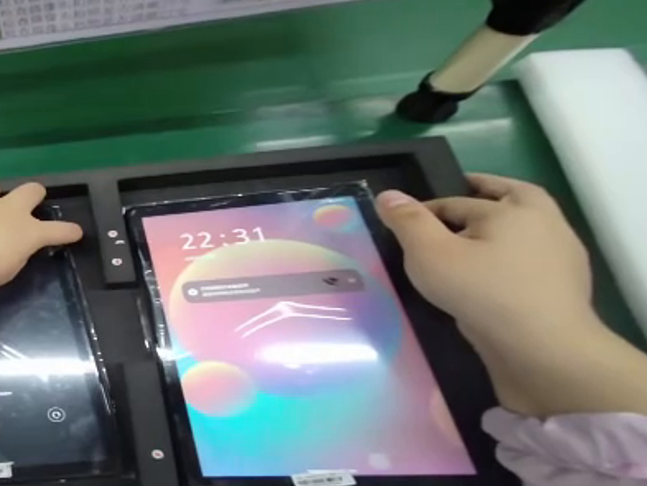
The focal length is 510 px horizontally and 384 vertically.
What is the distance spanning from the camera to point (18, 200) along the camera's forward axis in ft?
0.953

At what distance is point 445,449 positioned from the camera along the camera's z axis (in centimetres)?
37.7

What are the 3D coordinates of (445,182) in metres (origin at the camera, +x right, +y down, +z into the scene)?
(0.067, -0.051, 0.436)

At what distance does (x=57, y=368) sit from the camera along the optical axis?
310mm

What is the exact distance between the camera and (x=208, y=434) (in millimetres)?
332

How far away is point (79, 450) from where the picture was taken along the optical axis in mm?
297

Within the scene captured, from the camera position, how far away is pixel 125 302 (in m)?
0.351

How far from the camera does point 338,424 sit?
0.362 meters

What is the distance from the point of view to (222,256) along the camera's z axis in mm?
381

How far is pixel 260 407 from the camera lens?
1.147 ft
